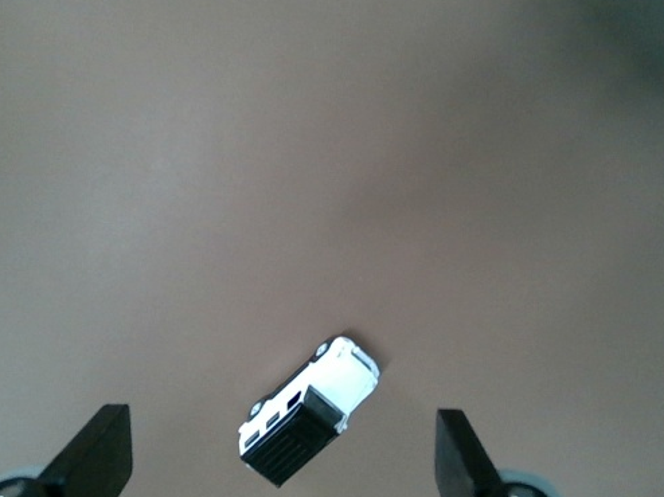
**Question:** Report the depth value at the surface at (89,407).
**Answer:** Approximately 17.9 in.

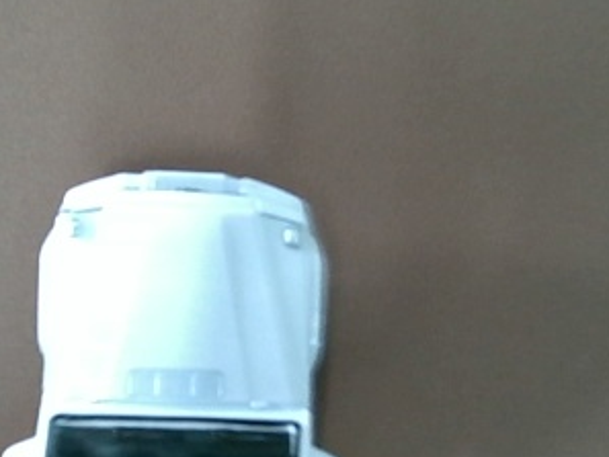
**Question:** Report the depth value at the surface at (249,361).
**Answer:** Approximately 5.4 in.

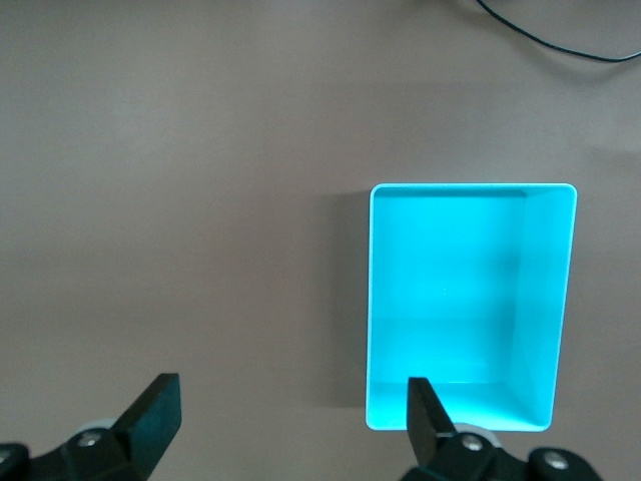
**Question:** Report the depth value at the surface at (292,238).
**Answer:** Approximately 22.4 in.

